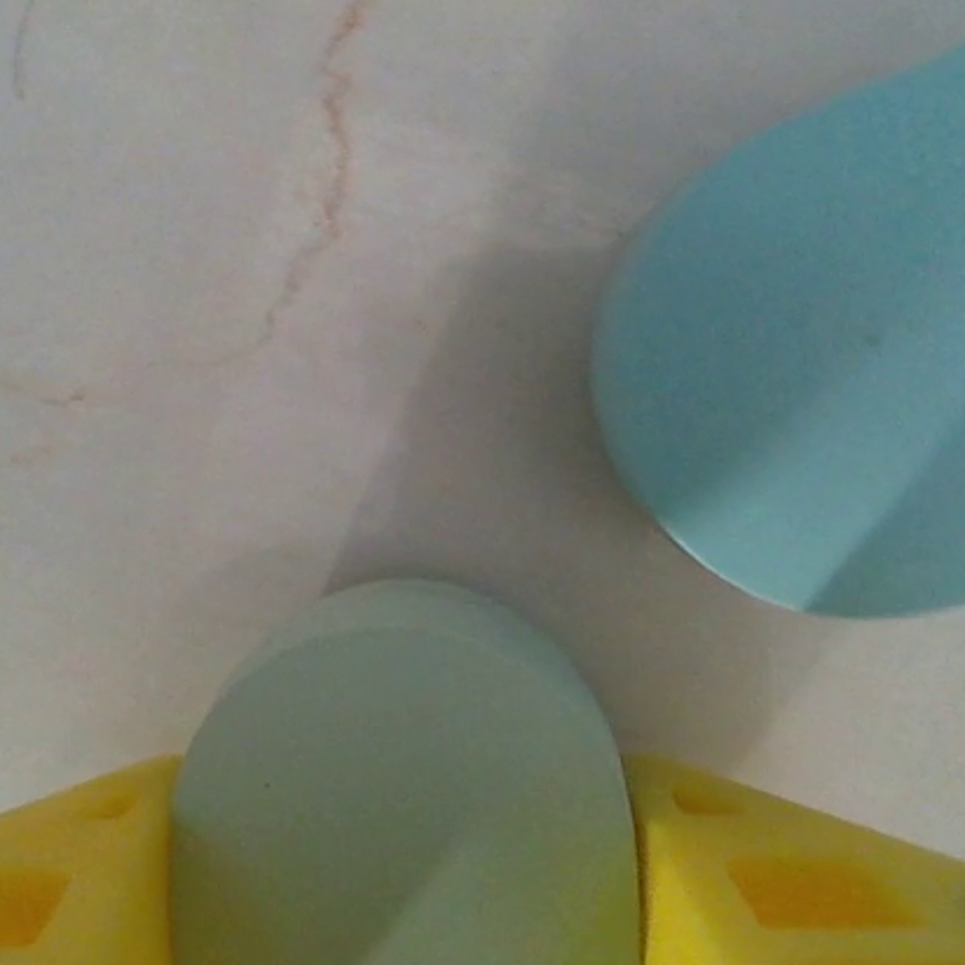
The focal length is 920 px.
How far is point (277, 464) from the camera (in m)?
0.098
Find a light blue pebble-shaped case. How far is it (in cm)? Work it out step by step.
Location: (907, 371)
Edge pixels: (865, 87), (865, 617)
Size in the image = 617 - 87 = 530 px
Real size ≈ 3.9 cm
Depth = focal length × real size / size in the image = 920 × 3.9 / 530 = 6.8 cm
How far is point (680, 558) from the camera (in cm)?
9.4
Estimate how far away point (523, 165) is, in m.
0.092
